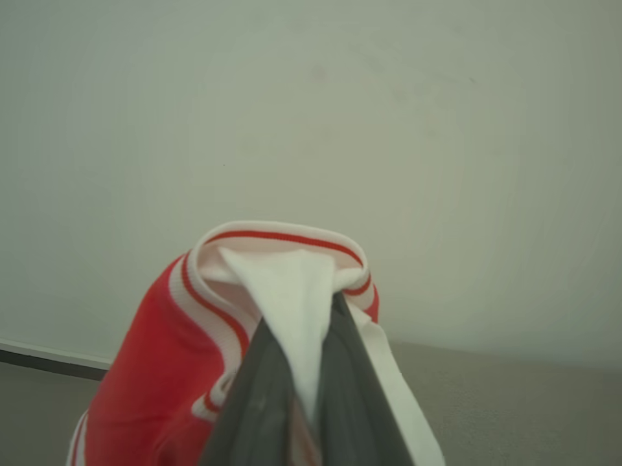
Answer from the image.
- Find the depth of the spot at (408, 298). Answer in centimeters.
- Maybe 70.3 centimeters.
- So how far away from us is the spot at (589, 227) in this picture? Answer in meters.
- 0.636 meters or so.
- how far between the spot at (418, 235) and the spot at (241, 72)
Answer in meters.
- About 0.471 meters apart.
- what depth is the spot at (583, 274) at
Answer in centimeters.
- It's 66.2 centimeters away.
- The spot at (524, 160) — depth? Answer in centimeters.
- Estimated at 61.3 centimeters.
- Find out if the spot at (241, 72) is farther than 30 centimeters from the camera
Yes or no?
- Yes
